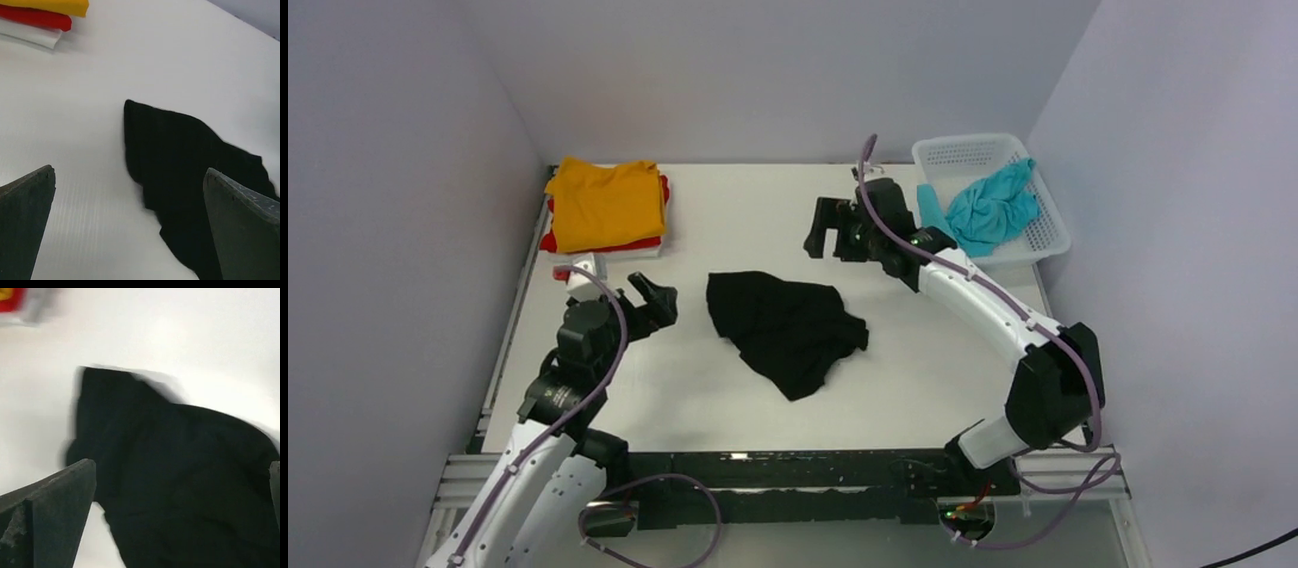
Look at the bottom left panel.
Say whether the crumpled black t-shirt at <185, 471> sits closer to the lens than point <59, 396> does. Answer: yes
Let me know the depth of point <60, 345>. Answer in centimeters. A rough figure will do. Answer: Roughly 45 cm.
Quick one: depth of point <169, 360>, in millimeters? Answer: It's about 358 mm away.
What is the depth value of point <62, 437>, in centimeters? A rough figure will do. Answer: It's 45 cm away.
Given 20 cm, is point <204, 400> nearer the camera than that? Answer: no
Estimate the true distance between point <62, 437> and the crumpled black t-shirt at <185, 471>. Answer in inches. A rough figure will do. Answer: My estimate is 8 in.
